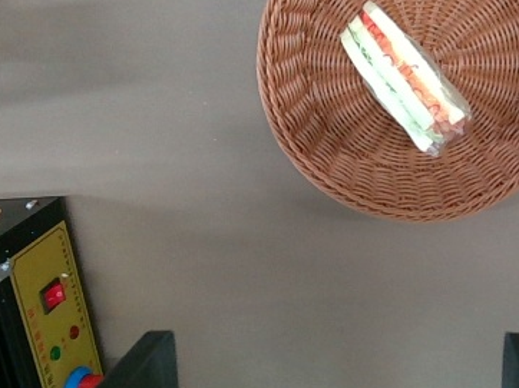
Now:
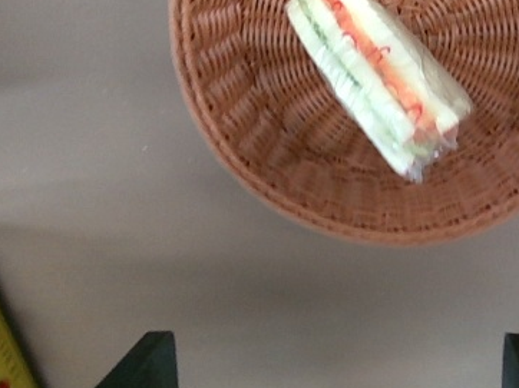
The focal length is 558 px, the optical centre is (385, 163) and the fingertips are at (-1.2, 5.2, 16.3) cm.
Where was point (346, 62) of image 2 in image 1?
[384, 74]
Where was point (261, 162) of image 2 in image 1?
[311, 151]
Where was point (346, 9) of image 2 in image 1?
[387, 38]
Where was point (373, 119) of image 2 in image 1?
[404, 113]
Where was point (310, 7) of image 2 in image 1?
[359, 37]
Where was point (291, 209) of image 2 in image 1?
[331, 188]
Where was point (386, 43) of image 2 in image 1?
[415, 62]
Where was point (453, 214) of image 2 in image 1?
[453, 199]
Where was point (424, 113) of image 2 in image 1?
[441, 110]
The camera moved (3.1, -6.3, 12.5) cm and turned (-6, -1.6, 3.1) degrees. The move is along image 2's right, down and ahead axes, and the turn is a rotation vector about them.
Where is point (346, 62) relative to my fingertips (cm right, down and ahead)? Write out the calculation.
Match in image 1: (384, 74)
Lens distortion: small
Without the rotation = (384, 74) rotated by (6, 1.6, -3.1) degrees = (393, 13)
Parallax in y = 13 − 62 = -49 px
Pixels from centre = 13 − 163 = -150 px
Depth = (focal length × move down − pixels from centre × move ahead) ÷ parallax = (558 × (-6.3) − (-150) × 12.5) ÷ (-49) = (-3515.4 − (-1875)) ÷ (-49) = -1640.4 ÷ (-49) = 33.5 cm
Right of the camera = (x − centre x) × depth ÷ focal length = (346 − 385) × 33.5 ÷ 558 = -2.3 cm
Down from the camera = (y − centre y) × depth ÷ focal length = (62 − 163) × 33.5 ÷ 558 = -6.1 cm
Offset = (right, down, depth) − fingertips = (-2.3, -6.1, 33.5) − (-1.2, 5.2, 16.3) = (-1.1, -11.3, 17.2) cm
Would closing now pinch that exact spot? no
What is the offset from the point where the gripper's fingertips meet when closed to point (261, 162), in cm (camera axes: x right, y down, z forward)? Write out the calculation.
Match in image 1: (311, 151)
Lens distortion: small
Without the rotation = (311, 151) rotated by (6, 1.6, -3.1) degrees = (324, 96)
Parallax in y = 96 − 162 = -66 px
Pixels from centre = 96 − 163 = -67 px
Depth = (focal length × move down − pixels from centre × move ahead) ÷ parallax = (558 × (-6.3) − (-67) × 12.5) ÷ (-66) = (-3515.4 − (-837.5)) ÷ (-66) = -2677.9 ÷ (-66) = 40.6 cm
Right of the camera = (x − centre x) × depth ÷ focal length = (261 − 385) × 40.6 ÷ 558 = -9.0 cm
Down from the camera = (y − centre y) × depth ÷ focal length = (162 − 163) × 40.6 ÷ 558 = -0.1 cm
Offset = (right, down, depth) − fingertips = (-9.0, -0.1, 40.6) − (-1.2, 5.2, 16.3) = (-7.8, -5.3, 24.3) cm
Would closing now pinch that exact spot? no
